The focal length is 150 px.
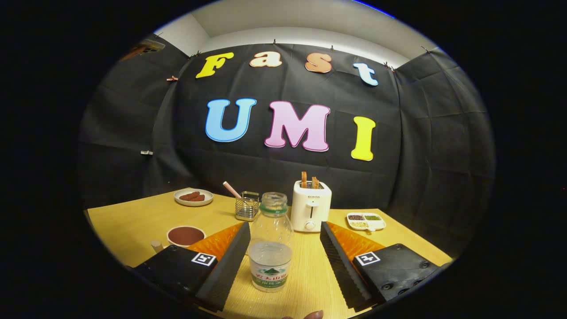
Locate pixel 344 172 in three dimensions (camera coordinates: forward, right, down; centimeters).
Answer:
(76.1, 31.5, 4.7)

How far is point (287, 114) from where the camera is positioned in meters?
0.75

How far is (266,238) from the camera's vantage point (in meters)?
0.15

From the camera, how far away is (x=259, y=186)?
0.76m

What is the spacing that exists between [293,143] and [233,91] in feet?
1.80

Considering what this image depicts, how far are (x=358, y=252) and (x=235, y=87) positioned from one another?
101.5cm

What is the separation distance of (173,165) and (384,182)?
1420 mm

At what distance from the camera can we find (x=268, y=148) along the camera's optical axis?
0.75 m

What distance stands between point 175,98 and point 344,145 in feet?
4.26

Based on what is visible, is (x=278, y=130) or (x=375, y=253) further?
(x=278, y=130)

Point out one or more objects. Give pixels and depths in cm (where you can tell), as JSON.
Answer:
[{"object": "white toaster", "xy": [311, 208], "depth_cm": 41.7}, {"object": "wooden table", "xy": [133, 221]}, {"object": "divided snack tray", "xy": [366, 220], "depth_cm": 48.3}, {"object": "wire holder", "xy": [247, 206]}, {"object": "small beige cylinder", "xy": [156, 246]}, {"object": "clear plastic bottle", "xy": [271, 241]}]

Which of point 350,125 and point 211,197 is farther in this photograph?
point 350,125

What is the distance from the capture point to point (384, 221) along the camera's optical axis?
0.48m

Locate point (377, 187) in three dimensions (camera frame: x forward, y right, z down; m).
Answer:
(0.772, 0.561, 0.161)

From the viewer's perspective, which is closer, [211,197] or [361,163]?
[211,197]

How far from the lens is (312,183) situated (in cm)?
53.9

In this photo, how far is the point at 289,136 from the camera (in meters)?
0.75

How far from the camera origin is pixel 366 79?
29.96 inches
